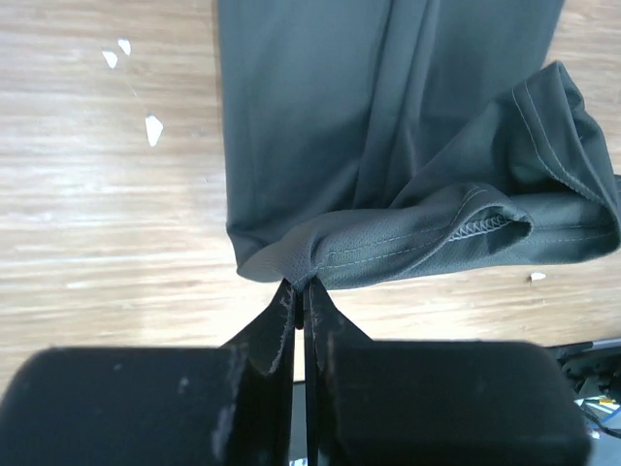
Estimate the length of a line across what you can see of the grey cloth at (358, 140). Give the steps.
Physical size ≈ 19.5 cm
Edges: (225, 146), (601, 131)
Size in pixels = √((601 − 225)² + (146 − 131)²) = 376 px
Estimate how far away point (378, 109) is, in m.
0.24
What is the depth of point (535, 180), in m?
0.18
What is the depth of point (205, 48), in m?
0.21
